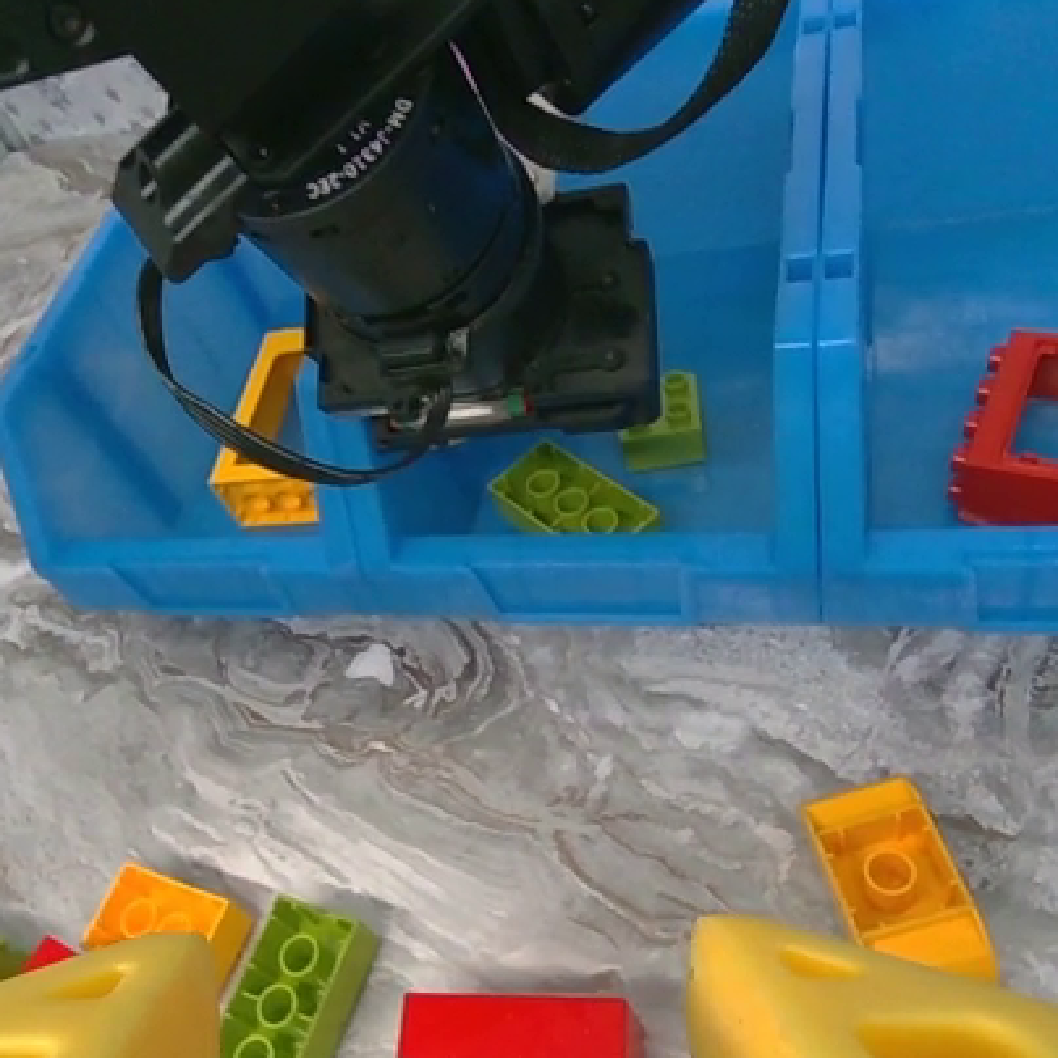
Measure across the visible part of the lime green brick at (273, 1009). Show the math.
Physical span ≈ 3.6 cm
Edge pixels: (235, 994), (339, 1036)
Span in pixels = √((339 − 235)² + (1036 − 994)²) = 112 px
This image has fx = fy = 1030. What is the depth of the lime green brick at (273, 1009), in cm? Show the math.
Distance = focal length × physical span / span in pixels = 1030 × 3.6 / 112 = 33.1 cm
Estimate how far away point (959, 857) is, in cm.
29.4
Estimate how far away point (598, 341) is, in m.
0.278
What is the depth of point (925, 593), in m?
0.297
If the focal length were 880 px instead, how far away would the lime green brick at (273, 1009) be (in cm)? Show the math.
Distance = focal length × physical span / span in pixels = 880 × 3.6 / 112 = 28.3 cm
